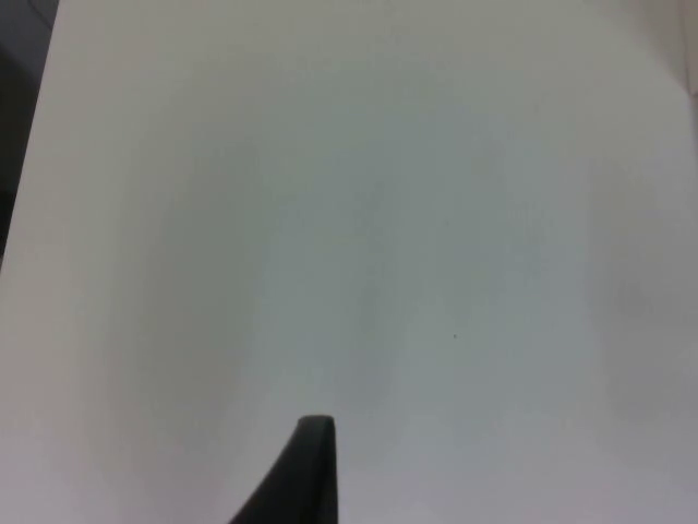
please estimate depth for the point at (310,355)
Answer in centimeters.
42.6 centimeters from the camera.
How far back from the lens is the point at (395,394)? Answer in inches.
16.3 inches or so.
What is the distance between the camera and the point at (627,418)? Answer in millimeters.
Its depth is about 398 millimeters.
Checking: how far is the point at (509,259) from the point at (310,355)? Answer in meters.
I'd say 0.143 meters.
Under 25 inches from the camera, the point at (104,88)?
yes
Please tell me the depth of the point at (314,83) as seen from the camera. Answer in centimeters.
That's 49.1 centimeters.
